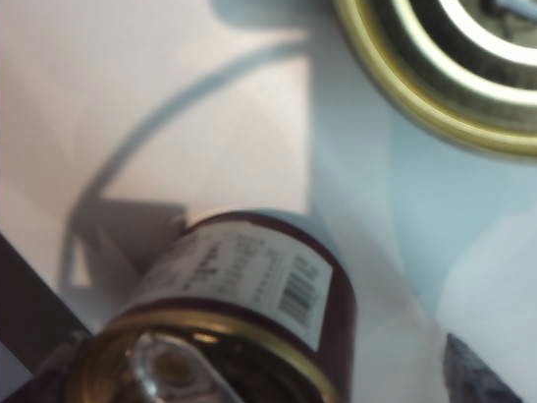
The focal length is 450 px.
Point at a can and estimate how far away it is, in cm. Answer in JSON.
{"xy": [241, 316], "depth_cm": 7.7}
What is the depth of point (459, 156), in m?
0.094
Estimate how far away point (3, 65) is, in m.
0.102
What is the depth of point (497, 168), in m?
0.094
